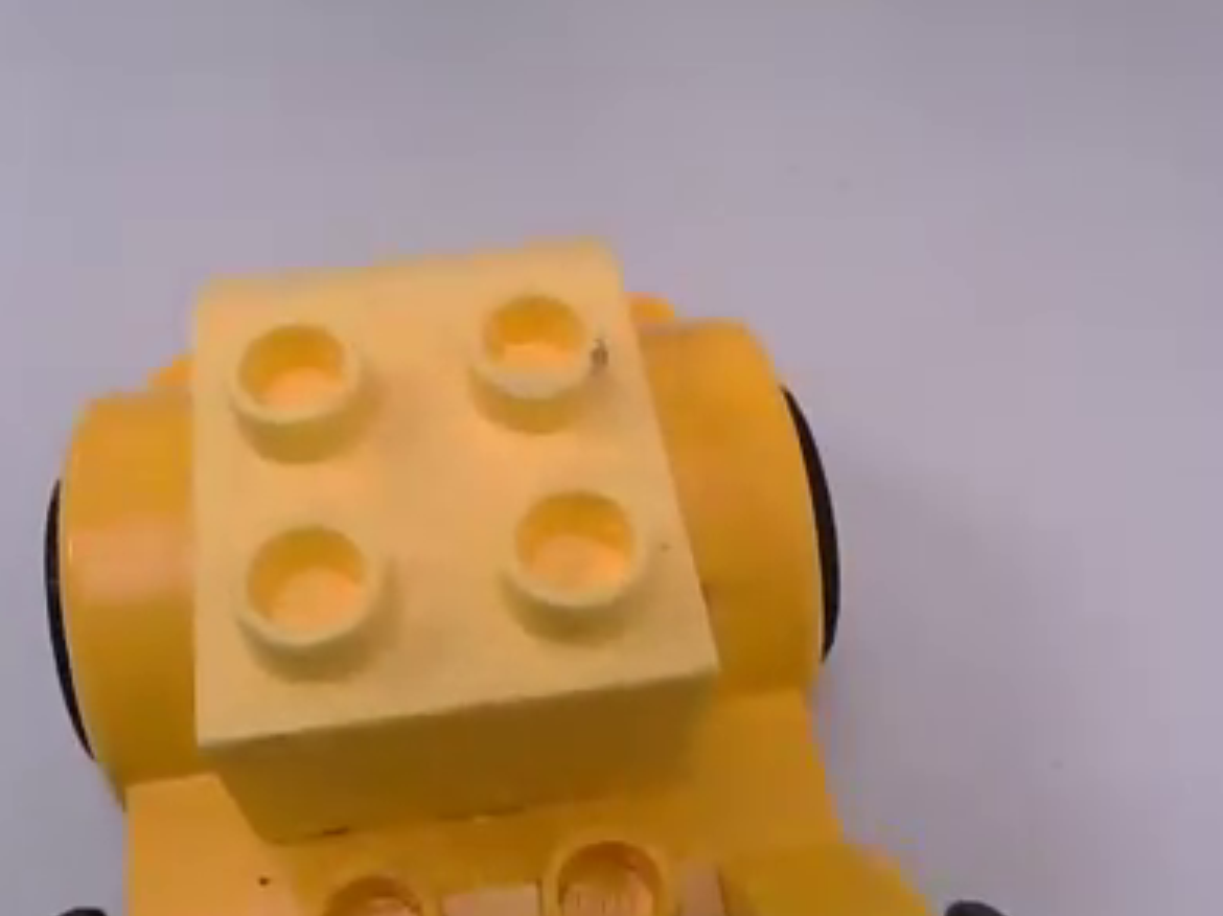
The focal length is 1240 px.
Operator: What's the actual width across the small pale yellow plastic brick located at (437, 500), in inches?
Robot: From the image, the width of the small pale yellow plastic brick located at (437, 500) is estimated at 1.2in.
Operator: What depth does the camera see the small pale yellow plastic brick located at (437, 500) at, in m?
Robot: The small pale yellow plastic brick located at (437, 500) has a depth from the camera of 0.081m.
